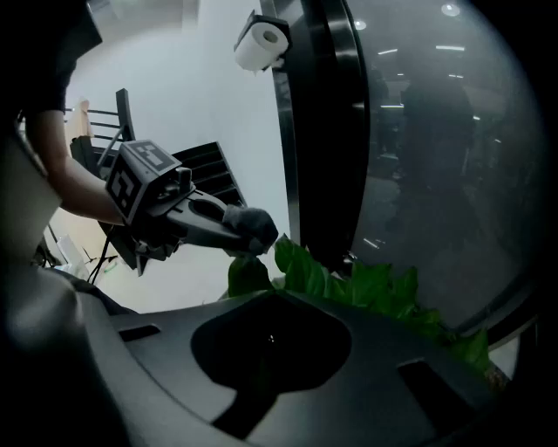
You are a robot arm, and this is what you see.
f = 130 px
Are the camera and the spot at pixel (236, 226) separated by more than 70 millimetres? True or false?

True.

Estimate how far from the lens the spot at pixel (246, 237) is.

172 millimetres.

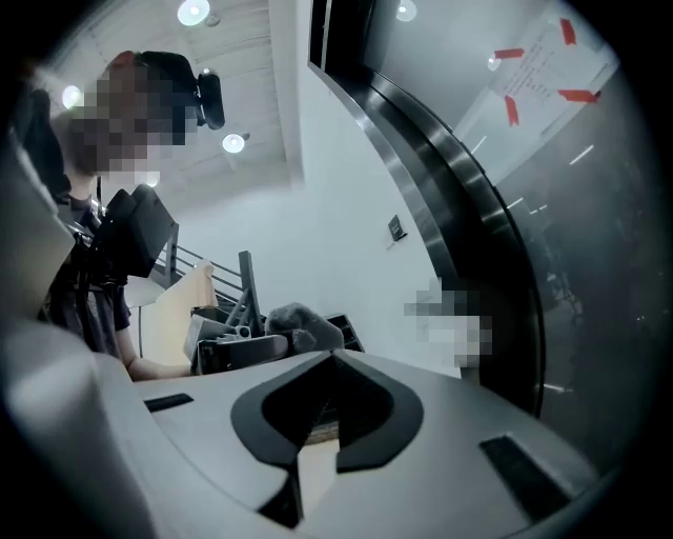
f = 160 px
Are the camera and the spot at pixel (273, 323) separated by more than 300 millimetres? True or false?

False.

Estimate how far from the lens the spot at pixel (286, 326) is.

168 millimetres.

